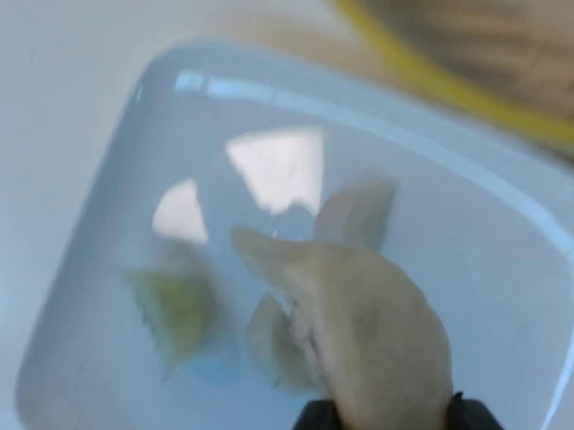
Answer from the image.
(1) How far from the camera would you say the plate is, in inches? Roughly is fine. Return JSON.
Solution: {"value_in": 12}
(2) is the green dumpling thinner than 3 inches across
Return JSON.
Solution: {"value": true}
(3) Can you tell how far the green dumpling is from the camera, in inches? Roughly is fine. Return JSON.
Solution: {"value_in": 12}
